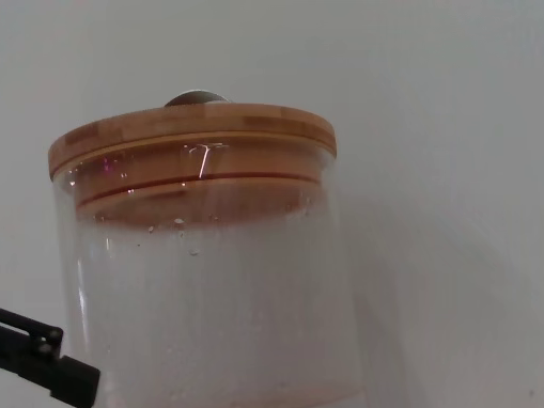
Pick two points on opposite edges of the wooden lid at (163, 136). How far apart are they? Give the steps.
True size ~ 13.3 cm
Endpoints: (52, 146), (328, 123)
Apparent size = sqrt((328 - 52)**2 + (146 - 123)**2) = 277 px
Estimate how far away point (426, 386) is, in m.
0.41
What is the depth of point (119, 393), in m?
0.30
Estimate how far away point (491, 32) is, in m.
0.40
